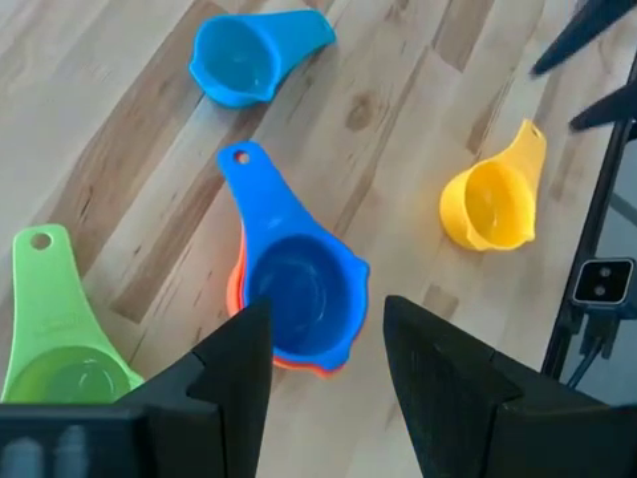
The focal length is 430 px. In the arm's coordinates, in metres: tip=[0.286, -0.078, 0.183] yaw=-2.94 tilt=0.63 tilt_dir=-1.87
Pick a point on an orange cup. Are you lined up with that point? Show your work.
Orange cup: at (236, 283)
Going straight down, the gripper lands at: (214, 324)
Gap right in the image: about 0.004 m
Gap up in the image: about 0.024 m
Image right, in the arm's axes = (cos(yaw), sin(yaw)) = (cos(-2.94), sin(-2.94)) = (-0.980, -0.200)
Image up, in the arm's axes = (-sin(yaw), cos(yaw)) = (0.200, -0.980)
Move = gap right * image right + gap up * image up = 0.004 * (-0.980, -0.200) + 0.024 * (0.200, -0.980) = (0.001, -0.024) m
Target = tip + move = (0.286, -0.078) + (0.001, -0.024) = (0.287, -0.102) m
Distance to move = sqrt(0.001^2 + (-0.024)^2) = 0.024 m
Lined up (within 0.02 m)? 0.024 >= 0.02, so no
